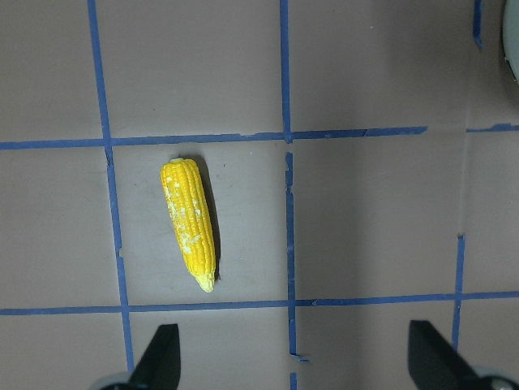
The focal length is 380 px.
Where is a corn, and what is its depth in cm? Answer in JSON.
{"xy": [181, 179], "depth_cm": 45.9}
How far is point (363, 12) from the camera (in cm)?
46.6
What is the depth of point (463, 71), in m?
0.480
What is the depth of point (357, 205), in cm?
51.3
